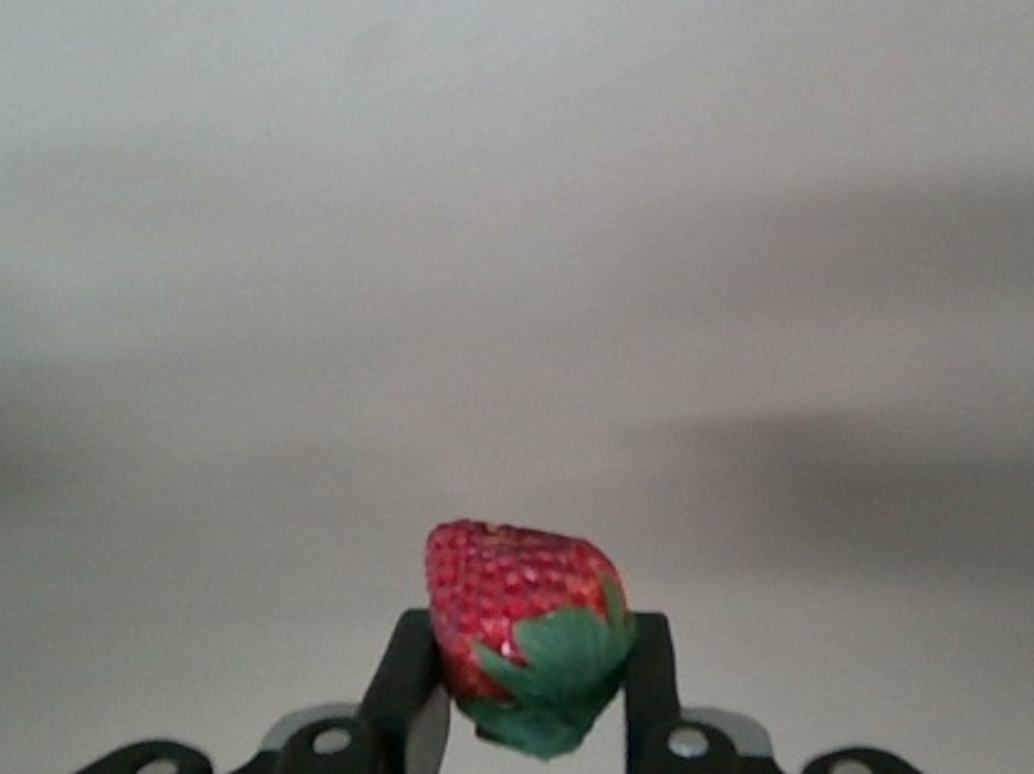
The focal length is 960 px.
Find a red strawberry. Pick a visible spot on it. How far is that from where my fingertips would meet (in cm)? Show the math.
Where the fingertips would meet: at (539, 668), depth ≈ 16.4 cm
Red strawberry: at (518, 629), depth ≈ 14.3 cm
Ahead = object depth - fingertip depth = 14.3 - 16.4 = -2.1 cm
Right of the fingertips ≈ -0.2 cm
Down from the fingertips ≈ -1.3 cm
Total distance = sqrt(ahead^2 + right^2 + down^2) = sqrt((-2.1)^2 + (-0.2)^2 + (-1.3)^2) = 2.5 cm
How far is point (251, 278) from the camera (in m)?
0.277
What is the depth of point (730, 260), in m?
0.252
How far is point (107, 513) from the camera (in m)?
0.307
